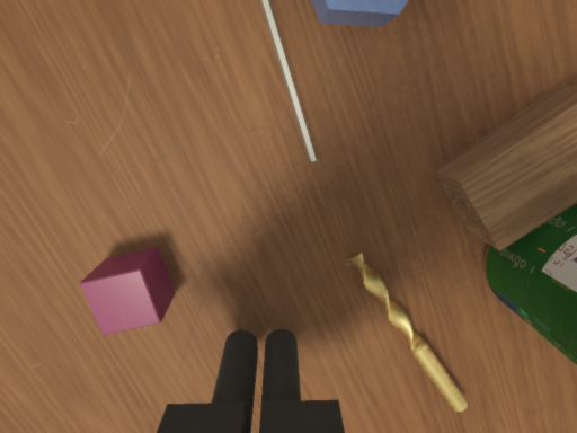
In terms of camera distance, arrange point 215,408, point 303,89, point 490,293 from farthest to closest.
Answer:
point 490,293
point 303,89
point 215,408

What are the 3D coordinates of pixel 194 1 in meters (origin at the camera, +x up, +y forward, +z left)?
(0.076, 0.129, 0.033)

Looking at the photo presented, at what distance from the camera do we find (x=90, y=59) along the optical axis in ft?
0.435

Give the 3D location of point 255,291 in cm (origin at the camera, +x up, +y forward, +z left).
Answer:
(-3.3, 16.3, 1.5)

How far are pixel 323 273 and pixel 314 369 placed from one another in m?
0.051

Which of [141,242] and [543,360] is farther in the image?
[543,360]

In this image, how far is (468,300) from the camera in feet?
0.555

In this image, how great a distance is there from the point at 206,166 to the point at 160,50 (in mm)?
45

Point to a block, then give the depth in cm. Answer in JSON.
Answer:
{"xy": [129, 291], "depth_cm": 13.5}

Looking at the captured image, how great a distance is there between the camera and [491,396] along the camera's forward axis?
0.186 m

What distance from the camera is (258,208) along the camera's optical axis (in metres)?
0.152

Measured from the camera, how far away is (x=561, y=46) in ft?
0.456

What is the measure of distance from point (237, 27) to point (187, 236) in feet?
0.272

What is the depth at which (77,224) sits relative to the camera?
0.150 metres

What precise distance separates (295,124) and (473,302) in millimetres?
116

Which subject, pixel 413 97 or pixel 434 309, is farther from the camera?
pixel 434 309

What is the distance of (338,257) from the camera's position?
0.525 feet

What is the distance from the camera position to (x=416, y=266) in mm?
163
